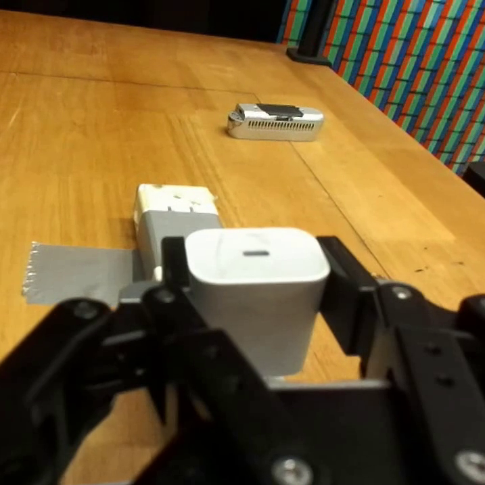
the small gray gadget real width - 0.030 m
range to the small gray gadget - 0.434 m
